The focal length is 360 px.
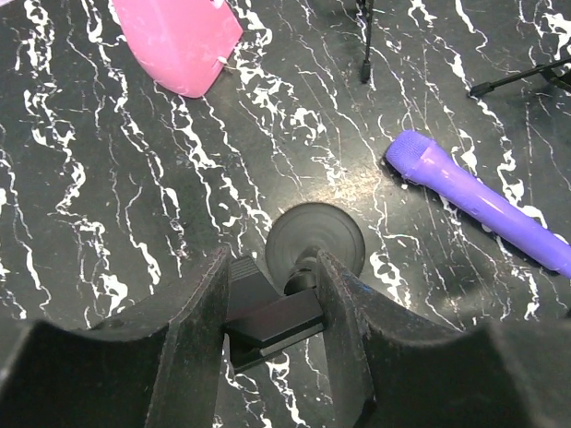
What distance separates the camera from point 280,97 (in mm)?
435

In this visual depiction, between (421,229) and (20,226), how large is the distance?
0.487 m

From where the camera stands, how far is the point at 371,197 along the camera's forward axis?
0.417 metres

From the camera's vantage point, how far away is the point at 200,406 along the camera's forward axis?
0.266ft

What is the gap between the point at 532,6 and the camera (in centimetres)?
42.4

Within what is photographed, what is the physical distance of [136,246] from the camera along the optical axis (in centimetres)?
43.0

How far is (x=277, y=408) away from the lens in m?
0.403

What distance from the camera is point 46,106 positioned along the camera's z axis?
0.455 metres

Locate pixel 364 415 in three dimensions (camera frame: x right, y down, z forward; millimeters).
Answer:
(16, 40, 72)

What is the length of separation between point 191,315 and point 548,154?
0.465 metres

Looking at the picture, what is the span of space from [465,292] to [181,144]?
0.371 meters

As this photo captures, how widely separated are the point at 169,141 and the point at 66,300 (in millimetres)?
230

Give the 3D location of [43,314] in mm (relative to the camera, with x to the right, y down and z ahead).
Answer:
(-295, 122, 430)

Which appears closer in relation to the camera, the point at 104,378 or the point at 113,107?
the point at 104,378

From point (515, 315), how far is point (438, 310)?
0.082 m

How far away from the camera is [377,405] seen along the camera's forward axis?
0.216 ft

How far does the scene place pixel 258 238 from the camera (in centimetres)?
42.1

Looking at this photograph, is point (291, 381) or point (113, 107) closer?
point (291, 381)

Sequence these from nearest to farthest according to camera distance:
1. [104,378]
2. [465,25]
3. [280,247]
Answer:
[104,378], [280,247], [465,25]

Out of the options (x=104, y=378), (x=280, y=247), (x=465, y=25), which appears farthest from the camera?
(x=465, y=25)

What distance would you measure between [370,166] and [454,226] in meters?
0.115

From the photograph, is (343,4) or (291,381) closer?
(291,381)

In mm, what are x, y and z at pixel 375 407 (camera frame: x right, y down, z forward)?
(17, 36, 66)
